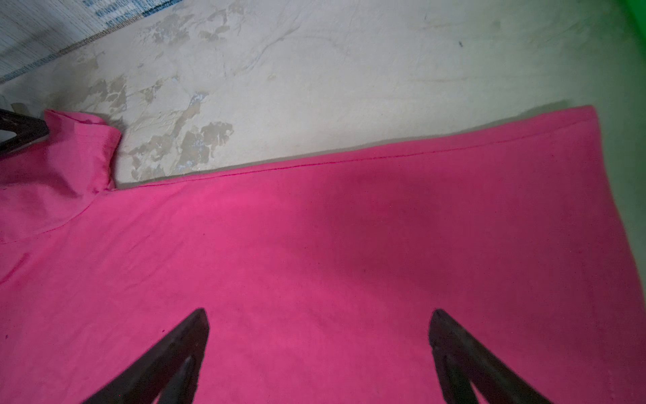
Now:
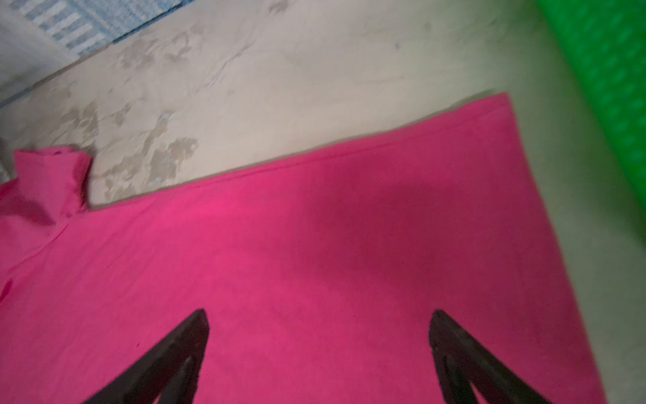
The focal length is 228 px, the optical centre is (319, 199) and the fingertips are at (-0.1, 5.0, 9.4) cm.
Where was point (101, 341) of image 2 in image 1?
[124, 322]
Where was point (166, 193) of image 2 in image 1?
[198, 178]
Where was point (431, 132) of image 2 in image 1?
[496, 141]
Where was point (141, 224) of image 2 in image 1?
[170, 208]
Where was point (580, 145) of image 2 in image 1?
out of view
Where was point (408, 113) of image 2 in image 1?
[469, 118]
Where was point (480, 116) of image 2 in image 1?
[558, 129]
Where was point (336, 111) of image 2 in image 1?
[387, 109]
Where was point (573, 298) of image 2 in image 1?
out of view
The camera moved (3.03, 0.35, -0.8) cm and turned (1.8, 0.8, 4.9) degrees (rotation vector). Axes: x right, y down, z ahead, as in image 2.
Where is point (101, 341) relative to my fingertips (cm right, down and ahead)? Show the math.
Match in image 1: (124, 322)
Lens distortion: small
With the camera's turn undone = (124, 322) rotated by (-1.8, -0.8, -4.9) degrees = (127, 350)
Parallax in x = 127 − 101 = 26 px
Pixels from centre = 127 − 319 = -192 px
Depth = (focal length × move right − pixels from centre × move ahead) / parallax = (228 × 3.03 − (-192) × (-0.8)) / 26 = (690.84 − 153.6) / 26 = 537.24 / 26 = 20.7 cm
Right of the camera ≈ -20.0 cm
Down from the camera ≈ 12.1 cm
From the fingertips = (right, down, depth) − fingertips = (-20.0, 12.1, 20.7) − (-0.1, 5.0, 9.4) = (-19.9, 7.1, 11.3) cm
If I closed now, would that point be between the fingertips? no
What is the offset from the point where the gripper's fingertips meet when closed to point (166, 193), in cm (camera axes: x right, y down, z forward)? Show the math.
Match in image 1: (198, 178)
Lens distortion: small
With the camera's turn undone = (198, 178) rotated by (-1.8, -0.8, -4.9) degrees = (193, 196)
Parallax in x = 193 − 166 = 27 px
Pixels from centre = 193 − 319 = -126 px
Depth = (focal length × move right − pixels from centre × move ahead) / parallax = (228 × 3.03 − (-126) × (-0.8)) / 27 = (690.84 − 100.8) / 27 = 590.04 / 27 = 21.9 cm
Right of the camera = (x − centre x) × depth / focal length = (166 − 319) × 21.9 / 228 = -14.7 cm
Down from the camera = (y − centre y) × depth / focal length = (193 − 199) × 21.9 / 228 = -0.6 cm
From the fingertips = (right, down, depth) − fingertips = (-14.7, -0.6, 21.9) − (-0.1, 5.0, 9.4) = (-14.6, -5.6, 12.5) cm
If I closed now, would that point be between the fingertips? no
